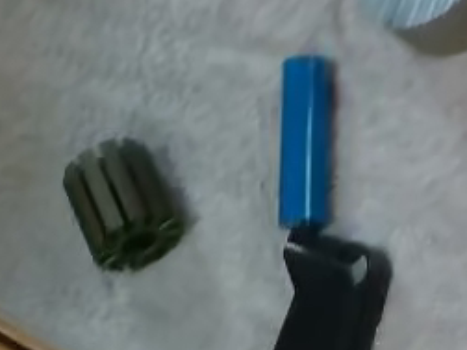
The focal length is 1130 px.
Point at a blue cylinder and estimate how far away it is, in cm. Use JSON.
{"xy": [306, 106], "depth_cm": 42.1}
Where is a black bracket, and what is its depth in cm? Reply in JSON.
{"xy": [340, 276], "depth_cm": 40.7}
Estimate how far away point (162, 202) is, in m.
0.454
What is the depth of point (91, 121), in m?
0.513
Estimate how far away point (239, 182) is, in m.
0.455
